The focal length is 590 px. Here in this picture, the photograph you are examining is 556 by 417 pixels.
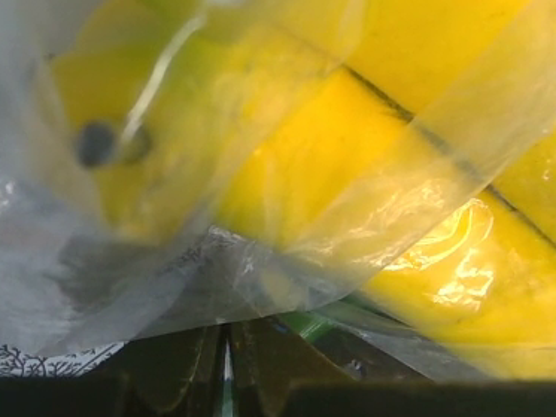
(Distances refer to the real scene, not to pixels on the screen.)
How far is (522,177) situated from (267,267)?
0.053 meters

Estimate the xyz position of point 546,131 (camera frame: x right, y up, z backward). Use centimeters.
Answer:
(5.0, 1.4, -11.4)

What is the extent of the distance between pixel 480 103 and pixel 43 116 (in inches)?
3.03

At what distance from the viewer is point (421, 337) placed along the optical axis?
134 mm

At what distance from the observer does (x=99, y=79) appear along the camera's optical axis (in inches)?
3.72

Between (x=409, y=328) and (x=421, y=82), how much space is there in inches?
2.20

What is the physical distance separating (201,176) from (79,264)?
0.118 feet

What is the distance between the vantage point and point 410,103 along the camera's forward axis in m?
0.107

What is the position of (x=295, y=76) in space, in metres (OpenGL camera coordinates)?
(0.003, 0.022, -0.099)

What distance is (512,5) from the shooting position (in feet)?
0.327

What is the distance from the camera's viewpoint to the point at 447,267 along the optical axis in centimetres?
11.9

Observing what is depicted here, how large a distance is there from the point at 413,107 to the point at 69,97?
0.061 m

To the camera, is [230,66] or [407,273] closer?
[230,66]

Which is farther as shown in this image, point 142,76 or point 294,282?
point 294,282

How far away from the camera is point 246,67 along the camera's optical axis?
0.096m

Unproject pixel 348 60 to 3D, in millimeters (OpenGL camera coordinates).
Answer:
(12, 25, -100)

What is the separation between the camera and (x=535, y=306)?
0.422 ft

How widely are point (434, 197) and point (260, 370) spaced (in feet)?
0.168

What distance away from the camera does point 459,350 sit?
0.441ft

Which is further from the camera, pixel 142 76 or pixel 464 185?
pixel 464 185

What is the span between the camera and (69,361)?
146 mm
